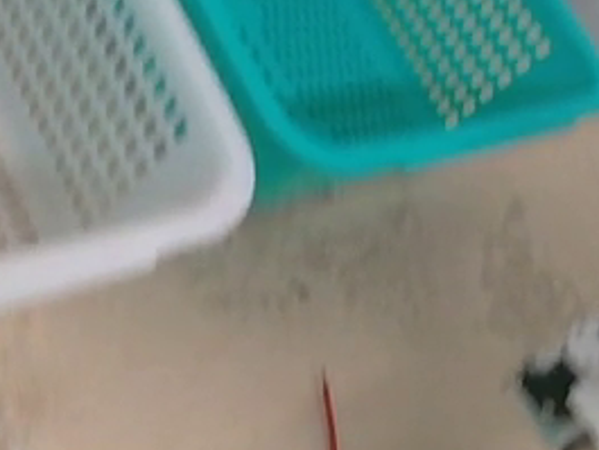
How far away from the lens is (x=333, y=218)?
1.682ft

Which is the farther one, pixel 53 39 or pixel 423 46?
pixel 423 46

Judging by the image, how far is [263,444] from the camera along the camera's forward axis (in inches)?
16.16

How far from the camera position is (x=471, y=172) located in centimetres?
60.7

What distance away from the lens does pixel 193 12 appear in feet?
1.25

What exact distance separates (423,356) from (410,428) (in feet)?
0.16

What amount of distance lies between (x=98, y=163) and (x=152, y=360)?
0.09 metres

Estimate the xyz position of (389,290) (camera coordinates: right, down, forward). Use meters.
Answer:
(0.050, 0.038, 0.509)

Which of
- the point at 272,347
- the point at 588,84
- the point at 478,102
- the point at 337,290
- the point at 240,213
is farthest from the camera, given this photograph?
the point at 478,102

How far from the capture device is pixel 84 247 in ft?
0.93

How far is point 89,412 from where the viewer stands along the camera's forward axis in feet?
1.21

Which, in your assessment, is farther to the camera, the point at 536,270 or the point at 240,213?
the point at 536,270

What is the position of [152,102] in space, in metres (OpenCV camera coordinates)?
(-0.061, -0.050, 0.365)

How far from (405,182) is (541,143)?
0.505 ft

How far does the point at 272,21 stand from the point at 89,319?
0.25 metres

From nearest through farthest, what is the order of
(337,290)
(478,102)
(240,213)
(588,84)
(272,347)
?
1. (240,213)
2. (272,347)
3. (337,290)
4. (588,84)
5. (478,102)

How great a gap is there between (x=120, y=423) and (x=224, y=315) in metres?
0.09

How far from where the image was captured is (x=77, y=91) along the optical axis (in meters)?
0.39

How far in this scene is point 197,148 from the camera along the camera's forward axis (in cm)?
35.0

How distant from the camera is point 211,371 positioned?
1.360 ft

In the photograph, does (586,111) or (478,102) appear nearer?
(586,111)

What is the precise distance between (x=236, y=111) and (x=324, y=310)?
13.9cm

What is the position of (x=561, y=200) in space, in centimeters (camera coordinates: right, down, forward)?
(18.1, -1.5, 64.8)
